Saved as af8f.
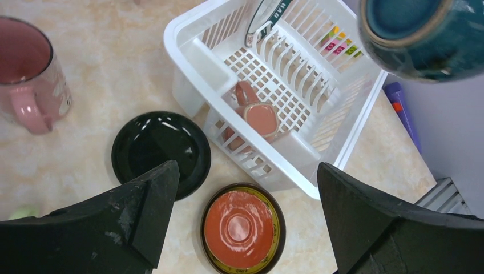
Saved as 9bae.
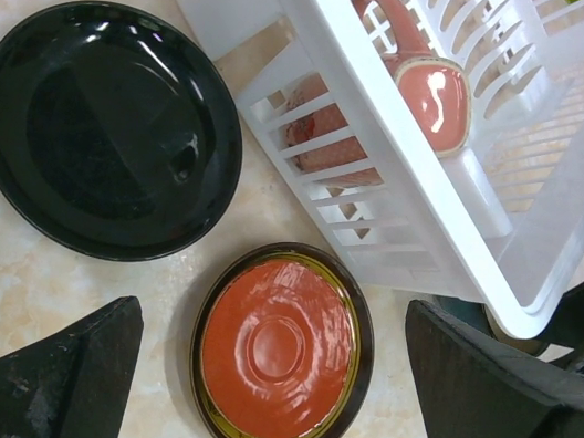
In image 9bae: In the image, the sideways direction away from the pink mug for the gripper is left.
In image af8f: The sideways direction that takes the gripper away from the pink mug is right.
